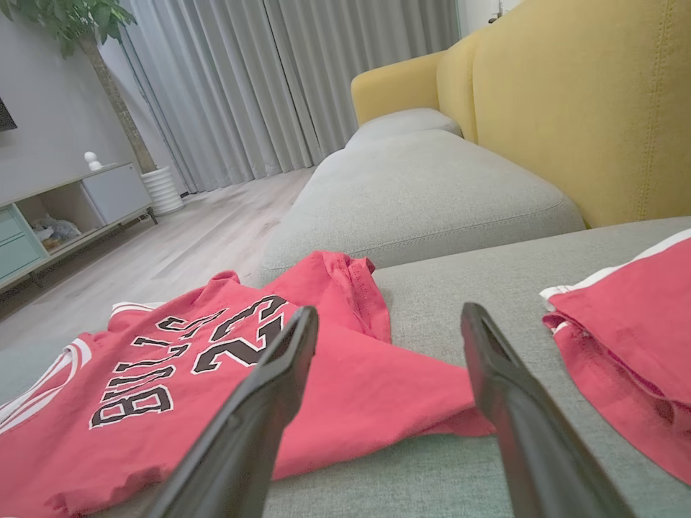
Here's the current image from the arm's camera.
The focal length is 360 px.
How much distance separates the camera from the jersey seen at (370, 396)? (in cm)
19.0 cm
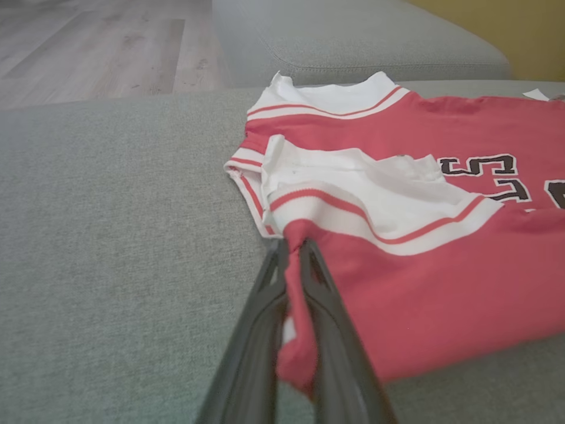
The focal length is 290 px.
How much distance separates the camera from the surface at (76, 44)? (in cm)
151.1 cm
